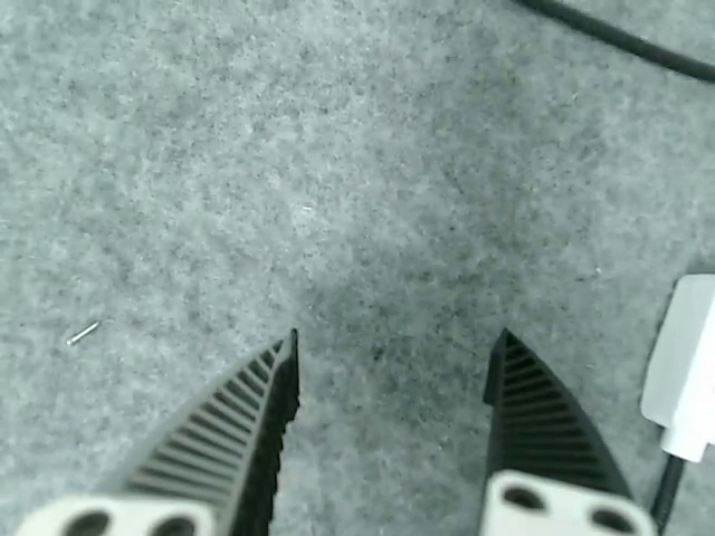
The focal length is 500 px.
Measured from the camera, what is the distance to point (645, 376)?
0.166 m

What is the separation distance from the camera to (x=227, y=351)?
0.151 m

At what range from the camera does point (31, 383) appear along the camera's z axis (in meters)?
0.143

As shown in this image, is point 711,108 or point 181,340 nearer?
point 181,340

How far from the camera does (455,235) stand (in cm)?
16.1

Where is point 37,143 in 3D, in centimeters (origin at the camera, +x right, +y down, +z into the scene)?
(-9.3, -3.6, 14.7)

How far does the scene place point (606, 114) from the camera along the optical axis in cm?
16.9

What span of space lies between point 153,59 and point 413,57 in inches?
3.16

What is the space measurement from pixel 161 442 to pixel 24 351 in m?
0.084

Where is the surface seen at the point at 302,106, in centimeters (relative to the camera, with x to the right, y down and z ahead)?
(-1.7, -5.0, 15.7)

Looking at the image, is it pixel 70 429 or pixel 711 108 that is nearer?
pixel 70 429

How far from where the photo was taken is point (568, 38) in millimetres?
169

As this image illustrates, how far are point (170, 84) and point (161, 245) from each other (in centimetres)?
4.9

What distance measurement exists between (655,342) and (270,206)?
133 millimetres

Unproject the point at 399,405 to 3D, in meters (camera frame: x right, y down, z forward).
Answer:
(0.013, 0.043, 0.156)

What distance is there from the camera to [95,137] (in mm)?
149

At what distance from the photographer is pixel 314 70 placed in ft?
0.519

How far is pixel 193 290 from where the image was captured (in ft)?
0.492

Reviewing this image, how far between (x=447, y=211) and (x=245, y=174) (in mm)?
64

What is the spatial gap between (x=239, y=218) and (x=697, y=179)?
0.153 m
